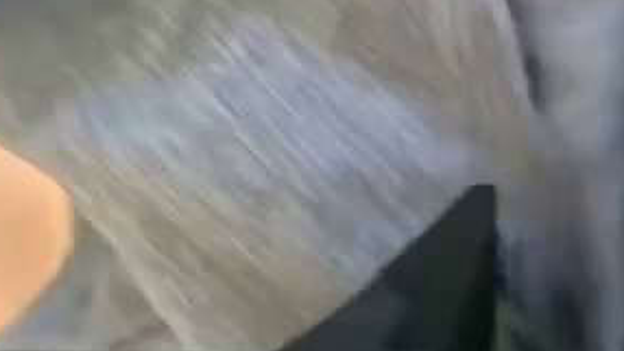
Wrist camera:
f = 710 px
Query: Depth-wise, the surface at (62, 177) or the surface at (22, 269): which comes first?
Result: The surface at (62, 177).
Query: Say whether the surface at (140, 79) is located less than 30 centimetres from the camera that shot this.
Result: Yes.
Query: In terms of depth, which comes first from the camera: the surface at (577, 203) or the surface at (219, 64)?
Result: The surface at (577, 203).
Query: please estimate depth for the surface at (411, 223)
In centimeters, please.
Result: 12.4 centimetres.
